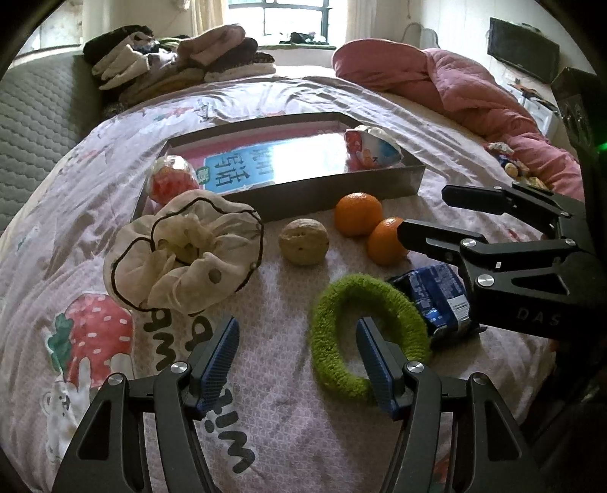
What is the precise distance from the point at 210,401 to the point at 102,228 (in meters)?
0.26

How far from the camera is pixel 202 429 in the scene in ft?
0.32

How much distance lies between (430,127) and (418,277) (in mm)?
493

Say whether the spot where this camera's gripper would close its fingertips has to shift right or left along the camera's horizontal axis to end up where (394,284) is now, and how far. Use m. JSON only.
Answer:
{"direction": "right", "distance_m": 0.063}

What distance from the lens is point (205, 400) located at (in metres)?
0.07

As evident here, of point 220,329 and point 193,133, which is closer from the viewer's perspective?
point 220,329

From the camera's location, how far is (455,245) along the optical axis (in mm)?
99

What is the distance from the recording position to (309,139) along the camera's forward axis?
12.80 inches

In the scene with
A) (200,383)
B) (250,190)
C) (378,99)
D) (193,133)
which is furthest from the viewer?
(378,99)

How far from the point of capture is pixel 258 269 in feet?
0.55

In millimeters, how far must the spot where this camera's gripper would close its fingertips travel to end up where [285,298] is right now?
27

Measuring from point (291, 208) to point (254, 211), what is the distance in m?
0.06

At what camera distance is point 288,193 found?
19.2cm

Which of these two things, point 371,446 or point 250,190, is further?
point 250,190

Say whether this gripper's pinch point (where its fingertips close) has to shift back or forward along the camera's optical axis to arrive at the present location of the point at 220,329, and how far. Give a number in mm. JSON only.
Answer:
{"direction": "back", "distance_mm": 30}

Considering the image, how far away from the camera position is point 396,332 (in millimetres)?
125

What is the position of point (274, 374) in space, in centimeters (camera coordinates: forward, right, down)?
(12.4, -1.5, 6.6)

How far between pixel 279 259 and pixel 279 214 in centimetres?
5.2

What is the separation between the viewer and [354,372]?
124 mm

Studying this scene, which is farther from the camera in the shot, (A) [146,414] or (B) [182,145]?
(B) [182,145]

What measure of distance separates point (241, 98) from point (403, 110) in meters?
0.42

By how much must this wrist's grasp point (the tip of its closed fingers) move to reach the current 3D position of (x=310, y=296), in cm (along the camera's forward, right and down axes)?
(2.5, 0.7, -1.0)

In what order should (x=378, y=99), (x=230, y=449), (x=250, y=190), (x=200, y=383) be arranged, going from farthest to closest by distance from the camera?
(x=378, y=99)
(x=250, y=190)
(x=230, y=449)
(x=200, y=383)

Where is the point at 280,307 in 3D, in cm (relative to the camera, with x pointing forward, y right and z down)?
(15.0, -1.3, 3.1)

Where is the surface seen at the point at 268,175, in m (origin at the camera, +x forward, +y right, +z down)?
(0.249, -0.036, -0.095)

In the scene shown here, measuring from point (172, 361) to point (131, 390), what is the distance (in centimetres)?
6.7

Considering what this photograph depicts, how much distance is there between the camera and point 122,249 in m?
0.12
